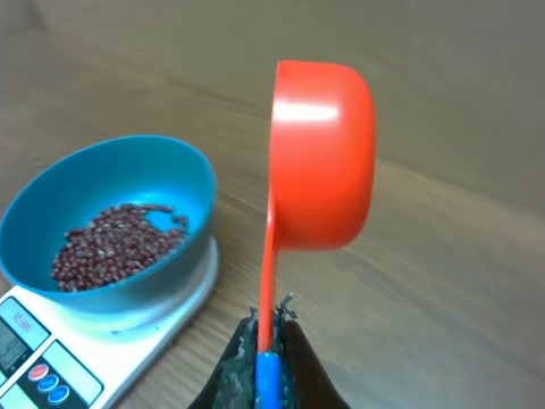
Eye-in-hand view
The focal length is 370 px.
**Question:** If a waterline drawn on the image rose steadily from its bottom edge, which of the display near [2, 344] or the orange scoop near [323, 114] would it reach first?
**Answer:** the display

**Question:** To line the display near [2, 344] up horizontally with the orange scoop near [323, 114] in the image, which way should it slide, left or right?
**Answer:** right

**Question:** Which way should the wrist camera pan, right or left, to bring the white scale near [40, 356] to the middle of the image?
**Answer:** left

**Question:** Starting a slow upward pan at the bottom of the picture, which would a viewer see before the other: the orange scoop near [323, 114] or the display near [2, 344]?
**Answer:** the display

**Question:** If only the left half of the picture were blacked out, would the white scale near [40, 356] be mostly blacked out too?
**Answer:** yes

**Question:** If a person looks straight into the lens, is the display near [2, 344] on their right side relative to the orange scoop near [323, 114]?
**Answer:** yes

